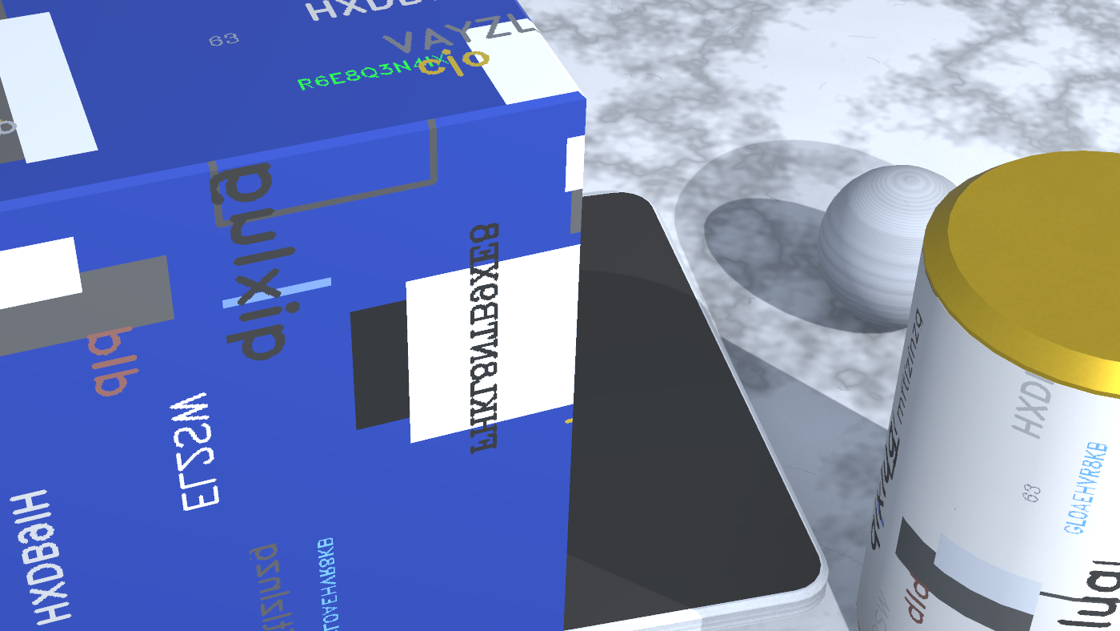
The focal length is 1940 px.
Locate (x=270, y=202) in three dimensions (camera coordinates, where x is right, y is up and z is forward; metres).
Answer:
(-0.034, 0.013, 0.226)

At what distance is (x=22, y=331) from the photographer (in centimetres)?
22.4

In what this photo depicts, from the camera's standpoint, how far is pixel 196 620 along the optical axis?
0.866 ft

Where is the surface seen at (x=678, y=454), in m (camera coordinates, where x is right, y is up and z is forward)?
(0.028, -0.033, 0.467)

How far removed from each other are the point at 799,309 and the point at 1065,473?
0.173 m

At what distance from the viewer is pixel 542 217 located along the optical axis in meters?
0.242

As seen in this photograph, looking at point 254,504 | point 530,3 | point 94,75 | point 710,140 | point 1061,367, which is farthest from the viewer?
point 530,3

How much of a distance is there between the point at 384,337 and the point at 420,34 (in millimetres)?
38

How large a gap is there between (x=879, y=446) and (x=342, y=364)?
0.262 meters

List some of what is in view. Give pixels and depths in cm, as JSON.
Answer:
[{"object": "ball", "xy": [879, 240], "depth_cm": 49.1}]

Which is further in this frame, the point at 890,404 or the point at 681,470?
the point at 890,404

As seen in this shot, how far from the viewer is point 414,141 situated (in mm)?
228

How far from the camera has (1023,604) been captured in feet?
1.243

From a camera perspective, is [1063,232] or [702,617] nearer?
[1063,232]

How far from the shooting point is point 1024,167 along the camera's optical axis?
0.386 m

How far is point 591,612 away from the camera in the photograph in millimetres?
428

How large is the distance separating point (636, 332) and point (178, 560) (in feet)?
0.844

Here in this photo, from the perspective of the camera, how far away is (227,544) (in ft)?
0.844
